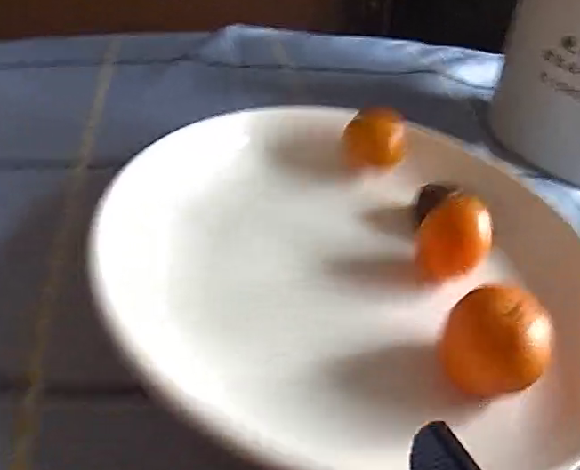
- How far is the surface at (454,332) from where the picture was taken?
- 207mm.
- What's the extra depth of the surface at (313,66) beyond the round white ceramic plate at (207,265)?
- 239mm.
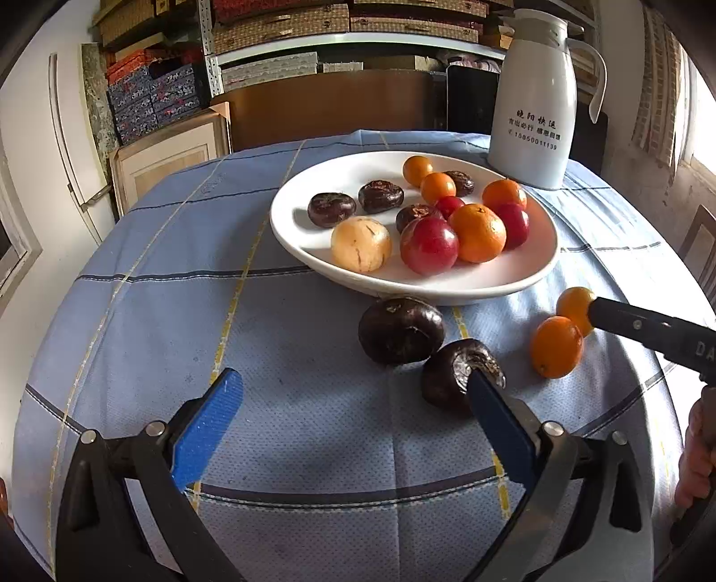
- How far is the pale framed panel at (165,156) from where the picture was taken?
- 847mm.
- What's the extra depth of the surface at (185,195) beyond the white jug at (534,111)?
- 97mm.
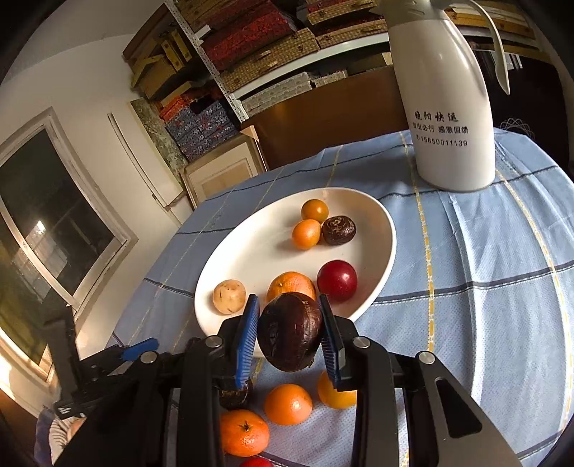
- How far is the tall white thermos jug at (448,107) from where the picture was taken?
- 169mm.
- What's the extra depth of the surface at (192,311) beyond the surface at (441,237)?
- 105mm.
